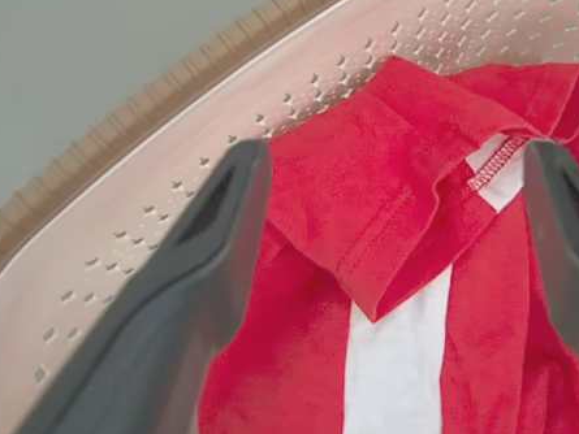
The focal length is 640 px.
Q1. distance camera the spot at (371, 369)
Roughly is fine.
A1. 19cm

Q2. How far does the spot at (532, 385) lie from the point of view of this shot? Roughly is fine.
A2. 19cm

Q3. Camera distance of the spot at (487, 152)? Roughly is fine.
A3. 20cm

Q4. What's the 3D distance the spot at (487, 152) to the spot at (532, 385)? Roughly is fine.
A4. 7cm

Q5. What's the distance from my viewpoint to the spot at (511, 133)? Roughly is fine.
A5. 19cm

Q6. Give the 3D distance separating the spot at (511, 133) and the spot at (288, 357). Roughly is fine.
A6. 10cm

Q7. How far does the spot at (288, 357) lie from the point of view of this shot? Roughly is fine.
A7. 19cm

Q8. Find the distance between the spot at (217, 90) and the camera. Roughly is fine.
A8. 18cm

